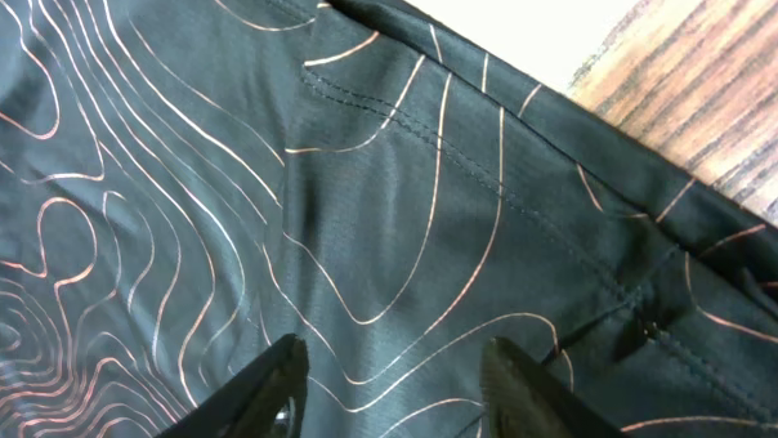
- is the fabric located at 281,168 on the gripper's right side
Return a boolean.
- False
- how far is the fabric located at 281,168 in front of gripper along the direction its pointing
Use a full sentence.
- In the pointing direction, the distance still to close between the jaws and the fabric located at 281,168 is 2.5 in.
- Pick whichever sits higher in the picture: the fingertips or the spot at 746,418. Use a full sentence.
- In the picture, the fingertips appear higher than the spot at 746,418.
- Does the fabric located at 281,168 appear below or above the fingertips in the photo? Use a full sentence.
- The fabric located at 281,168 appears above the fingertips in the photo.
